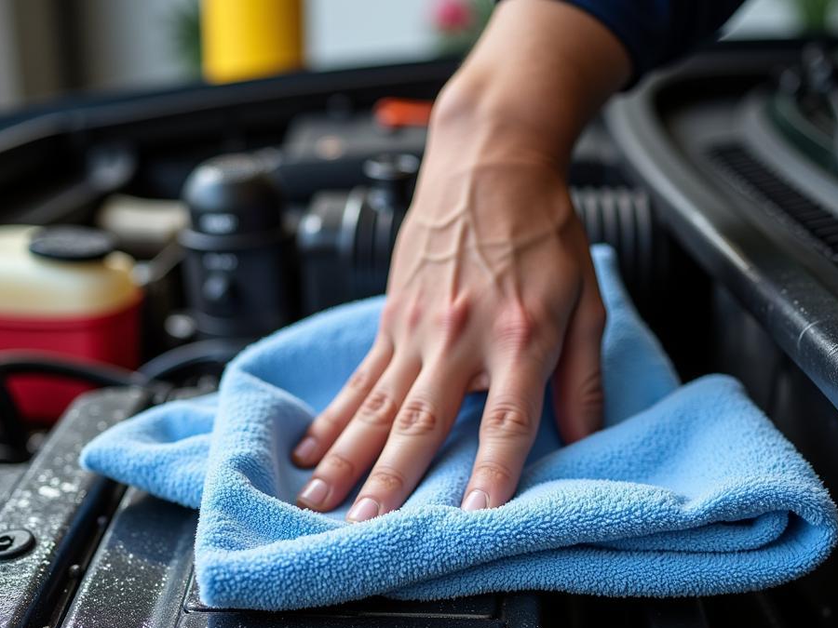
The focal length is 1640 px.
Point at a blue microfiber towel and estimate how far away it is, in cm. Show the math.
Location: (547, 538)
Edges: (83, 458), (832, 503)
Size in the image = sqrt((832 - 83)^2 + (503 - 458)^2) = 750 px
Real size ≈ 30.2 cm
Distance from the camera = focal length * real size / size in the image = 1640 * 30.2 / 750 = 66.0 cm
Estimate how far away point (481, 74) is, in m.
0.851
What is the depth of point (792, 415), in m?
0.792
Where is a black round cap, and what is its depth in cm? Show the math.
Location: (235, 195)
Edges: (183, 198), (281, 193)
Size in the image = sqrt((281 - 183)^2 + (198 - 193)^2) = 98 px
Real size ≈ 6.2 cm
Distance from the camera = focal length * real size / size in the image = 1640 * 6.2 / 98 = 103.8 cm
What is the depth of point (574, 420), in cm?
77.8
